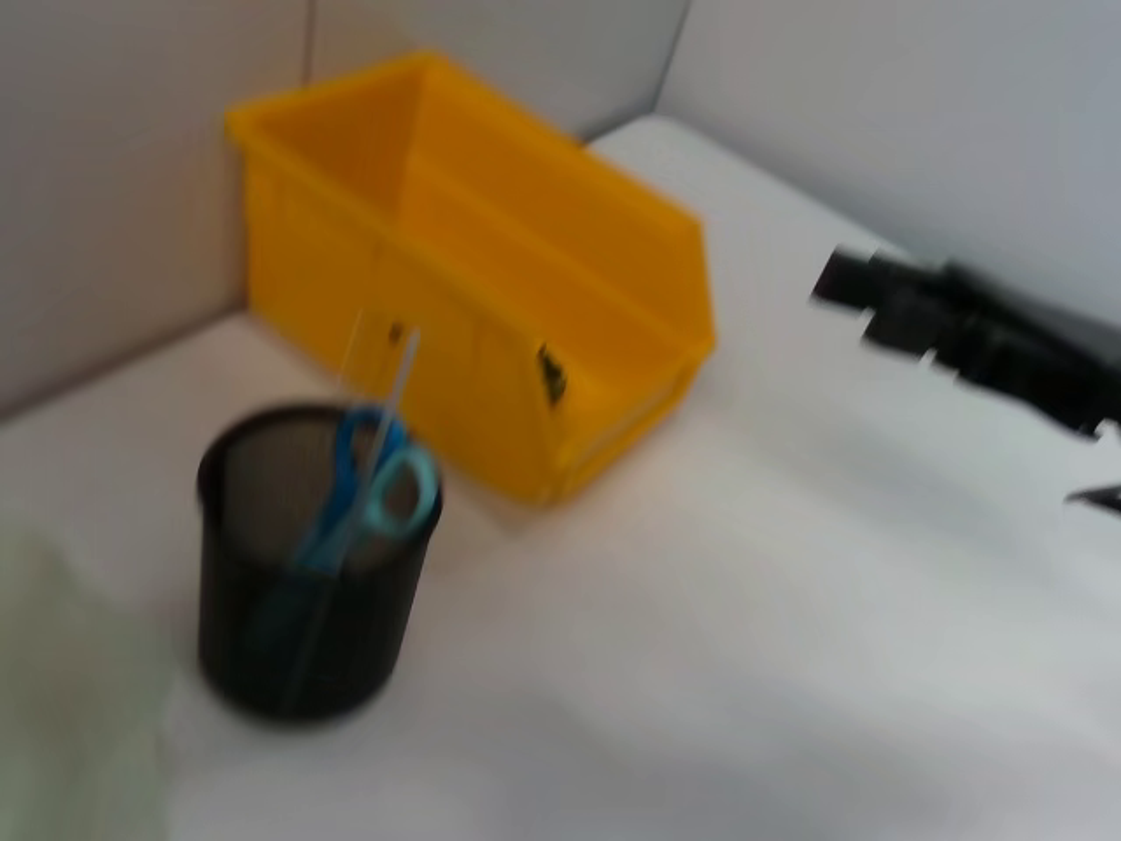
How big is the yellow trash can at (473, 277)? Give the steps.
Actual size ≈ 25.8 cm
Edge pixels: (227, 118), (674, 406)
Size in the image = √((674 − 227)² + (406 − 118)²) = 532 px
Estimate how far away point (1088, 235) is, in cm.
77.5
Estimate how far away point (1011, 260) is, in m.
0.813
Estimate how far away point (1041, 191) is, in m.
0.778
